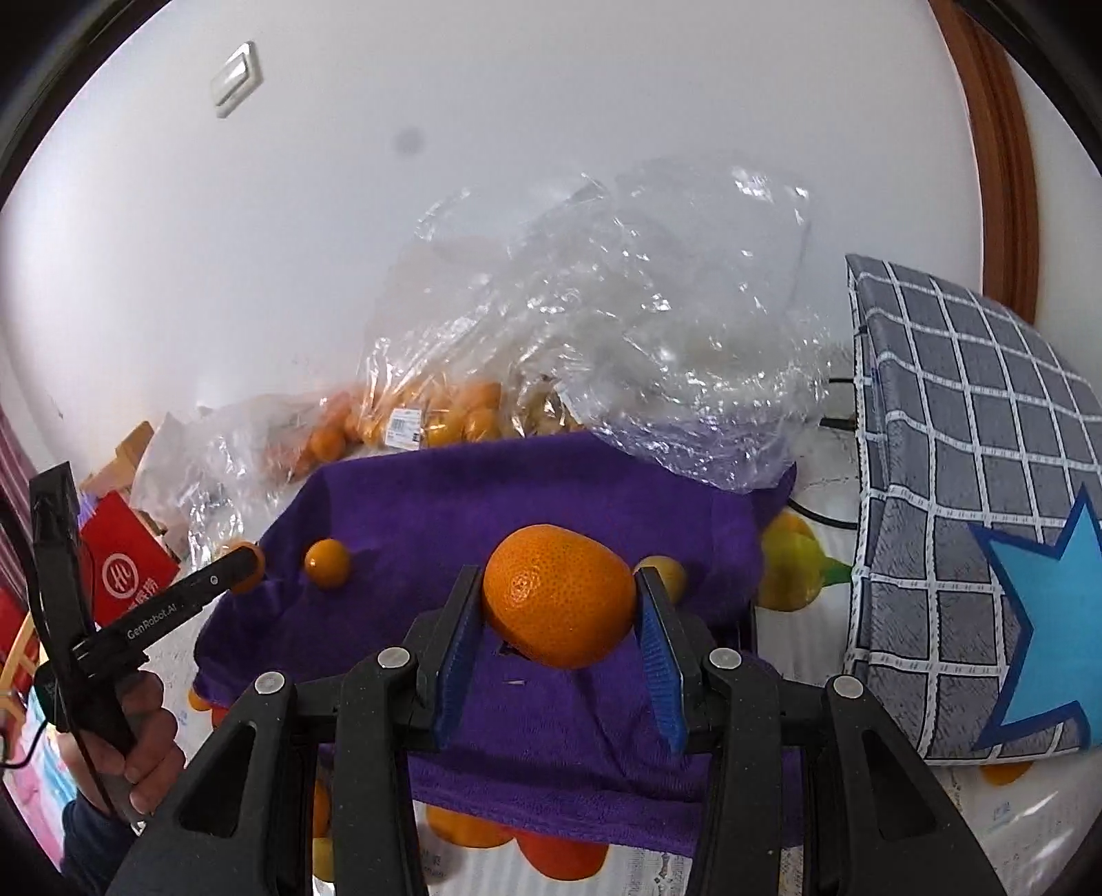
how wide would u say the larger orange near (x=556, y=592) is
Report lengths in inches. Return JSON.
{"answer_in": 1.6}
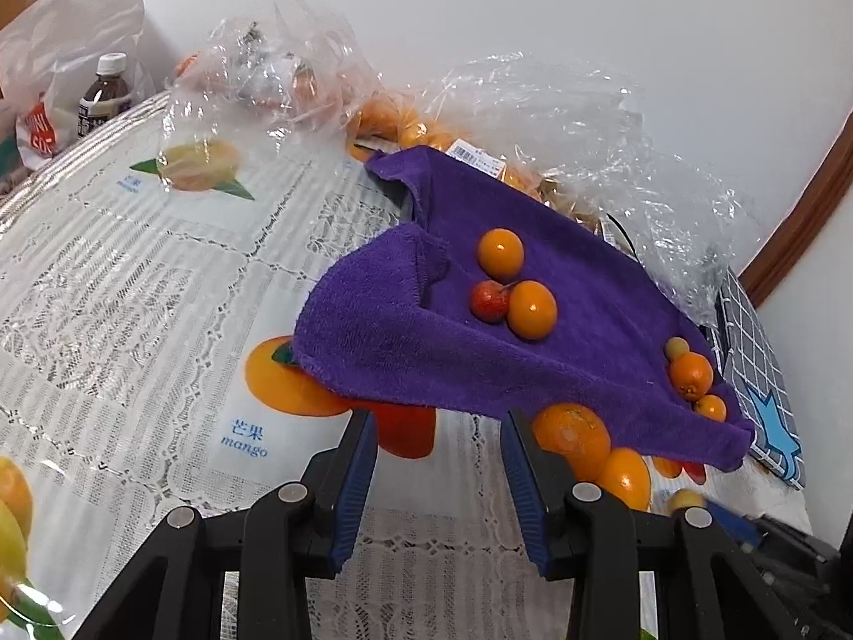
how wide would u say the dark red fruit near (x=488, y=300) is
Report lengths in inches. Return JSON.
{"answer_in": 0.9}
